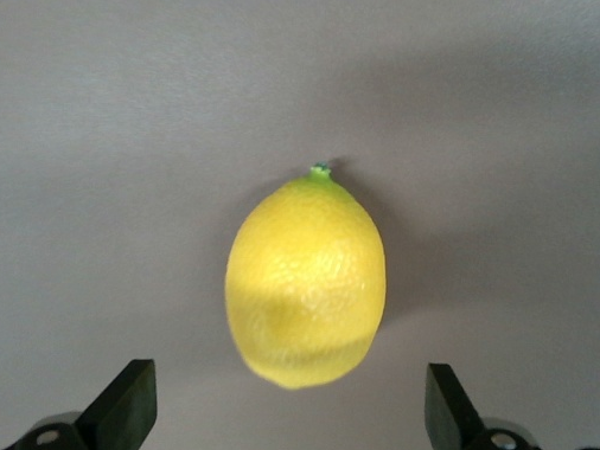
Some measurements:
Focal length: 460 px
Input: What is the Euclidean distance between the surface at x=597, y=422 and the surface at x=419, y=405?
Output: 9.2 cm
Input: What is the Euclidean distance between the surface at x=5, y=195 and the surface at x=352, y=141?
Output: 17.5 cm
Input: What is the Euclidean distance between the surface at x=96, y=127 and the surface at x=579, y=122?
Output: 22.1 cm
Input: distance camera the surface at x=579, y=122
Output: 19.4 cm
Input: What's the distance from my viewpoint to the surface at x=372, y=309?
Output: 17.7 cm
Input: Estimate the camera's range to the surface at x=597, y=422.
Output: 23.2 cm
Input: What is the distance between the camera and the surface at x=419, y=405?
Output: 24.2 cm
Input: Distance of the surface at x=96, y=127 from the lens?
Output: 22.0 cm
